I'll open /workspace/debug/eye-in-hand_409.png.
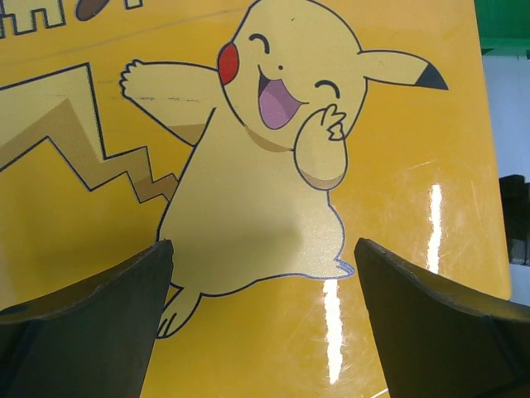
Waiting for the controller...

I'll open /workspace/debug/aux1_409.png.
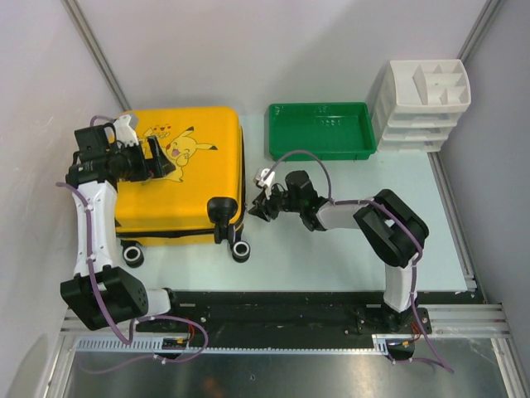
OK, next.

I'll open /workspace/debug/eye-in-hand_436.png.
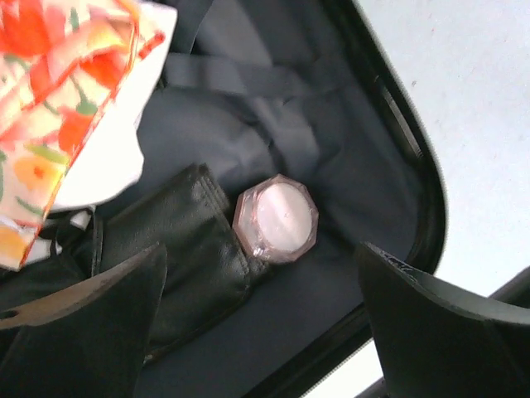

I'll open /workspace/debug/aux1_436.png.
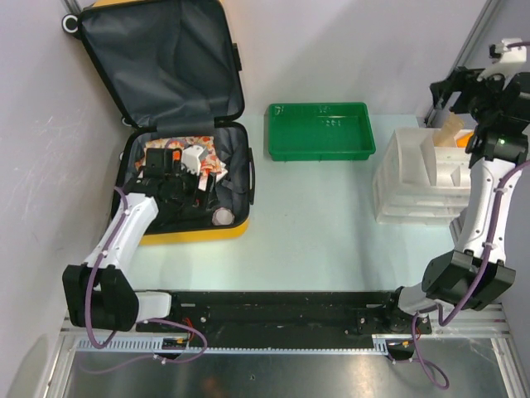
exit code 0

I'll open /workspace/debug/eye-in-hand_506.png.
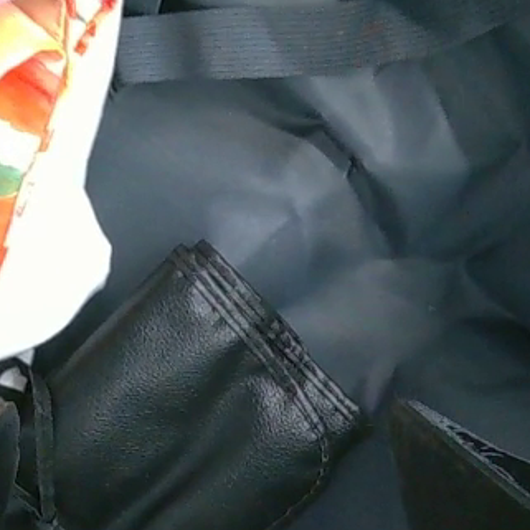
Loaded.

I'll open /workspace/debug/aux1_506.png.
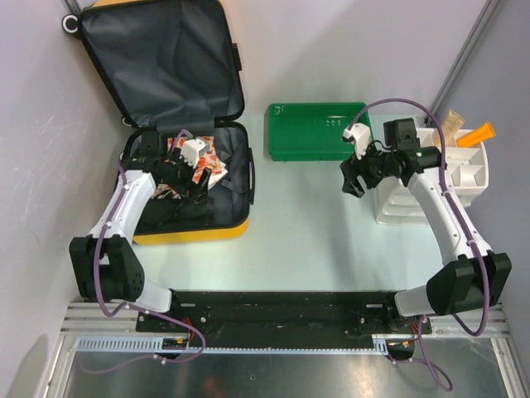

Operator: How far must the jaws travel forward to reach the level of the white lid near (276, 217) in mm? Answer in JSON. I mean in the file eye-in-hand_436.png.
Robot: {"answer_mm": 69}
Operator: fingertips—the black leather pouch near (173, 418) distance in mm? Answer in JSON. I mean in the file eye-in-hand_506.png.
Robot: {"answer_mm": 109}
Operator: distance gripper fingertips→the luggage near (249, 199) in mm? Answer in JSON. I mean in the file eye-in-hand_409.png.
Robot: {"answer_mm": 29}
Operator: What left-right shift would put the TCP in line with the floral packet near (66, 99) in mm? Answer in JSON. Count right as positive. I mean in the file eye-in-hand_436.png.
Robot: {"right_mm": -105}
